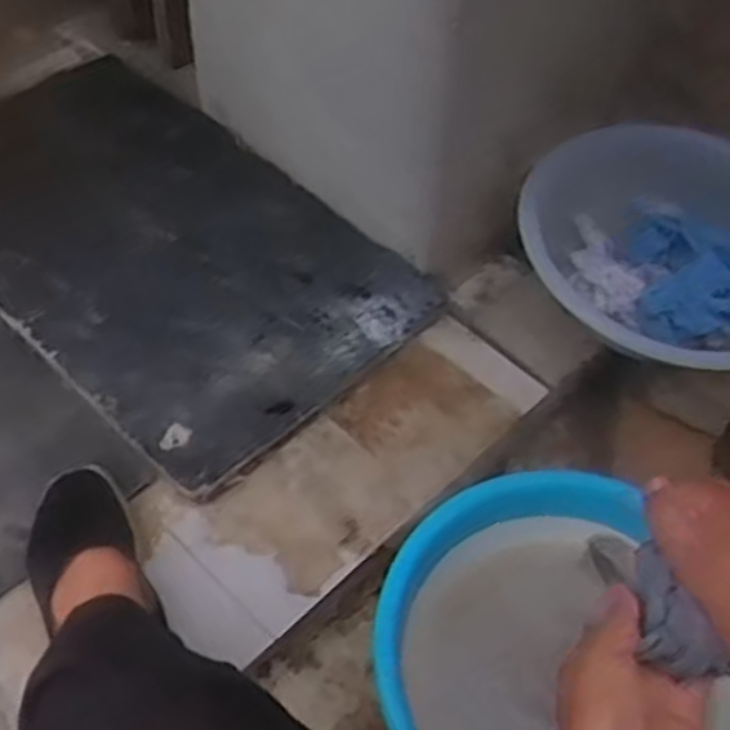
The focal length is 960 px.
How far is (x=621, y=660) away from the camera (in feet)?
1.63

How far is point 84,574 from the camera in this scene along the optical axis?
0.76 metres

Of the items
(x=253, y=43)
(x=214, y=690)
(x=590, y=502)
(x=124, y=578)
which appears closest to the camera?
(x=214, y=690)

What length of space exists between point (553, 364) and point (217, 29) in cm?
49.9

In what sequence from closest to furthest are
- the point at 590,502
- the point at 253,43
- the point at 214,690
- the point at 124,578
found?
1. the point at 214,690
2. the point at 124,578
3. the point at 590,502
4. the point at 253,43

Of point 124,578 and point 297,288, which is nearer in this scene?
point 124,578

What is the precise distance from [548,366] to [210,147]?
1.483ft

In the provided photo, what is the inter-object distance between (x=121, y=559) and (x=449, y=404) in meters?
0.35

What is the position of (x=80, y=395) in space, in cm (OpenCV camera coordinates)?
(-27.3, 2.9, 93.0)

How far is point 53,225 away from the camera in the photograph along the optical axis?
3.448 feet

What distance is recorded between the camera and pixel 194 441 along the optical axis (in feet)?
2.98

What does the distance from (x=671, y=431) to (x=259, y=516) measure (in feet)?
1.43

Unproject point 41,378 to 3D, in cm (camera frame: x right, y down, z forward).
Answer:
(-31.3, 1.3, 94.1)

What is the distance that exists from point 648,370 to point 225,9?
56.0cm

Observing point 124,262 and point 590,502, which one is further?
point 124,262

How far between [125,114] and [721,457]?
0.78 meters

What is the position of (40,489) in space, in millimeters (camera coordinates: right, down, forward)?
(-293, 113, 874)

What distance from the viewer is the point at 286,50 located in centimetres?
95.2

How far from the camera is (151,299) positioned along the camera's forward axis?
981mm

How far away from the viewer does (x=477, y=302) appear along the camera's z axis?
1.03 m

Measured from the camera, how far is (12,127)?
45.49 inches

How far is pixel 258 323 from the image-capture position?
0.98m

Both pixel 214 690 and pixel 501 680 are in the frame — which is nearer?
pixel 214 690
